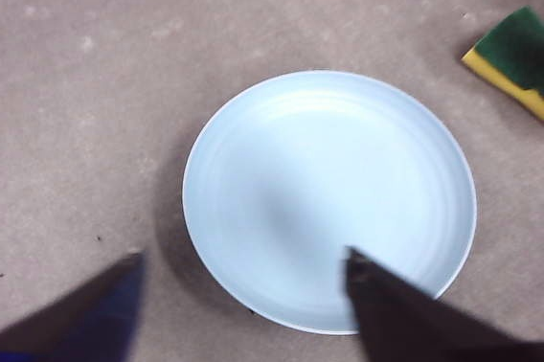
What's the fingertip-to-target distance if the target is the sponge in centimetres? 31.8 cm
What's the fingertip-to-target distance if the target is the plate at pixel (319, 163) in centimetres? 21.4 cm
